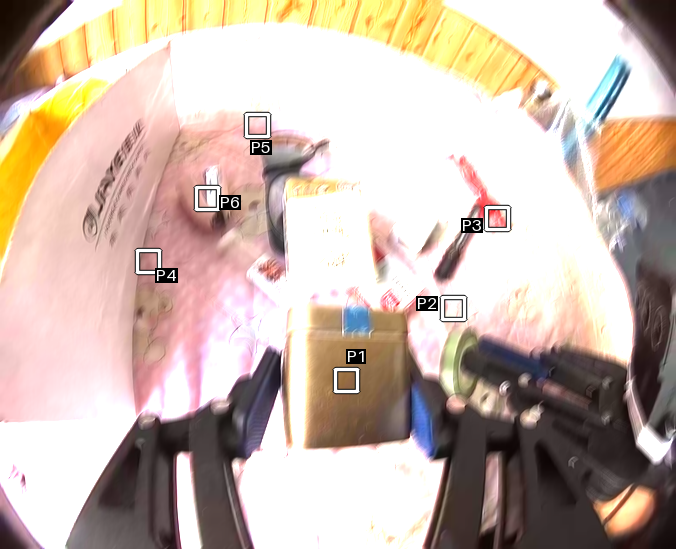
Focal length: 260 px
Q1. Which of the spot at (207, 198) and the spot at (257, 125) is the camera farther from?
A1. The spot at (257, 125).

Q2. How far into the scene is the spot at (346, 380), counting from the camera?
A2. 8.4 centimeters.

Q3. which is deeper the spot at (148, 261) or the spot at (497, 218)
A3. The spot at (497, 218).

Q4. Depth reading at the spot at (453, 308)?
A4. 21.1 centimeters.

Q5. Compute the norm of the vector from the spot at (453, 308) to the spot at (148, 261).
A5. 25.8 centimeters.

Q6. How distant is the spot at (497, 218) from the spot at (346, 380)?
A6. 29.3 centimeters.

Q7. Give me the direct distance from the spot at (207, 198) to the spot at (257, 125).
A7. 13.4 centimeters.

